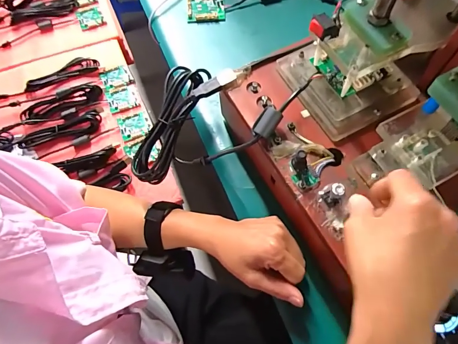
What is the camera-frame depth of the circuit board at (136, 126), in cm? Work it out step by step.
Edge pixels: (119, 131), (151, 121)
Real span across the line of sight: about 6.4 cm
Span in pixels = sqrt((151 - 119)^2 + (131 - 121)^2) = 34 px
Focal length: about 320 px
Distance from the camera = focal length * real span / span in pixels = 320 * 6.4 / 34 = 60.2 cm
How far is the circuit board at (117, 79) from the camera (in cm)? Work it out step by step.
Edge pixels: (102, 84), (131, 73)
Real span across the line of sight: about 6.6 cm
Span in pixels = sqrt((131 - 102)^2 + (84 - 73)^2) = 31 px
Distance from the camera = focal length * real span / span in pixels = 320 * 6.6 / 31 = 68.1 cm
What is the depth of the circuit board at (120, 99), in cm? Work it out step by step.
Edge pixels: (107, 103), (137, 95)
Real span across the line of sight: about 6.3 cm
Span in pixels = sqrt((137 - 107)^2 + (103 - 95)^2) = 31 px
Distance from the camera = focal length * real span / span in pixels = 320 * 6.3 / 31 = 65.0 cm
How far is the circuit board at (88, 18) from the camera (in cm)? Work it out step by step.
Edge pixels: (78, 22), (102, 14)
Real span across the line of sight: about 5.9 cm
Span in pixels = sqrt((102 - 78)^2 + (22 - 14)^2) = 25 px
Distance from the camera = focal length * real span / span in pixels = 320 * 5.9 / 25 = 75.5 cm
